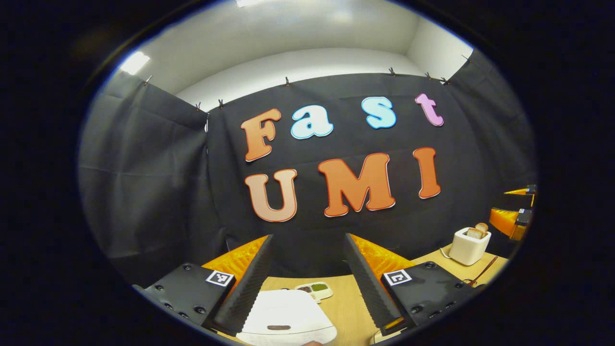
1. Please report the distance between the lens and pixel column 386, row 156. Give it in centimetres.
I'd say 69.5 cm.
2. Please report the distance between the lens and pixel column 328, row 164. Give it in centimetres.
I'd say 74.8 cm.
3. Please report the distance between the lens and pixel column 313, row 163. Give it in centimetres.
I'd say 77.1 cm.
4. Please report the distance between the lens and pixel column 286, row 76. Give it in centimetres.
I'd say 98.2 cm.
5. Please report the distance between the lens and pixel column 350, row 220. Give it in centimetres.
I'd say 70.8 cm.
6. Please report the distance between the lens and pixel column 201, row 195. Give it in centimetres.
I'd say 80.0 cm.
